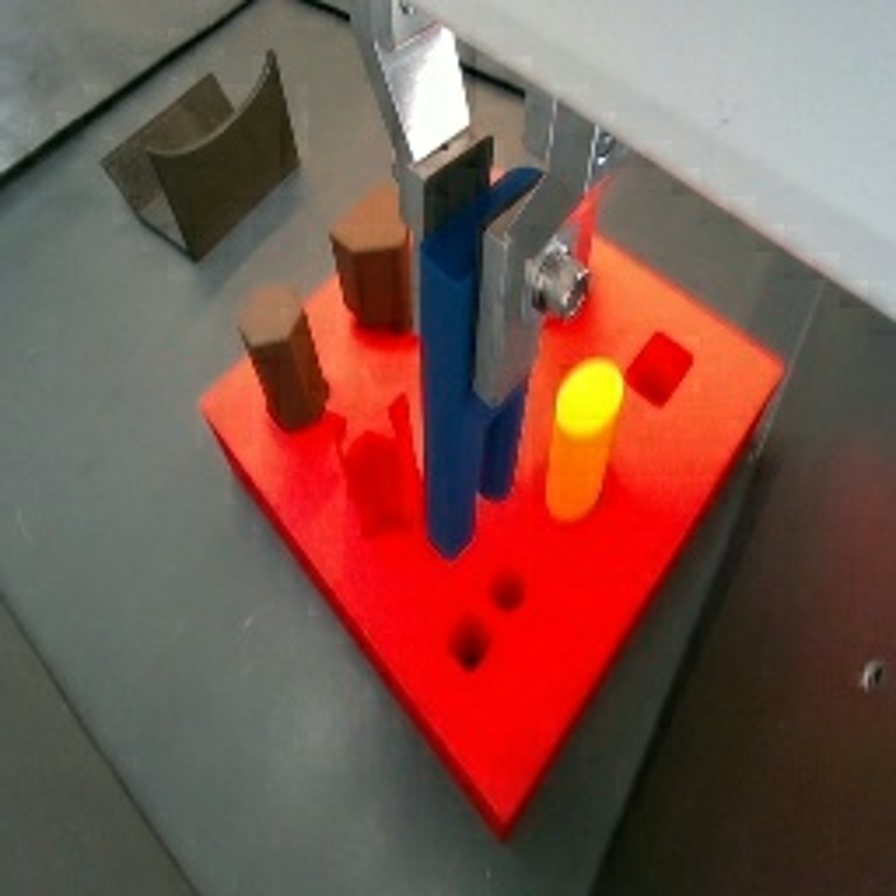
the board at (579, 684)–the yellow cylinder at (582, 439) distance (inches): 3.0
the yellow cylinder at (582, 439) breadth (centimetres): 2.5
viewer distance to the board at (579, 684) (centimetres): 22.6
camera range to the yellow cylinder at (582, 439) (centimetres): 22.1
